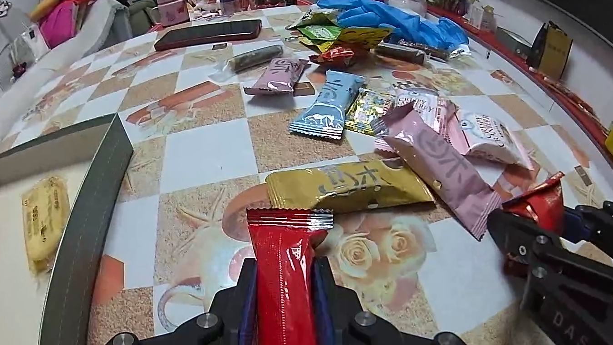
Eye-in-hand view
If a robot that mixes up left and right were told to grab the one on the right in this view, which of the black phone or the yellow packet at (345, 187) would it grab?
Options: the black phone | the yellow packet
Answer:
the black phone
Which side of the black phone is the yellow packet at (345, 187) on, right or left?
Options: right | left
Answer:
right
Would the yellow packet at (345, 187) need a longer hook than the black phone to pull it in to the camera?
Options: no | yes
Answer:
no
